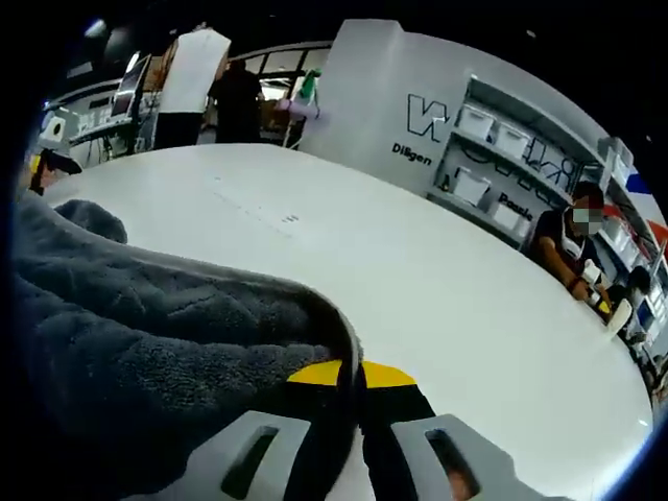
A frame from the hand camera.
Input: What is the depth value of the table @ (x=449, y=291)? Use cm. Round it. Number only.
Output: 23
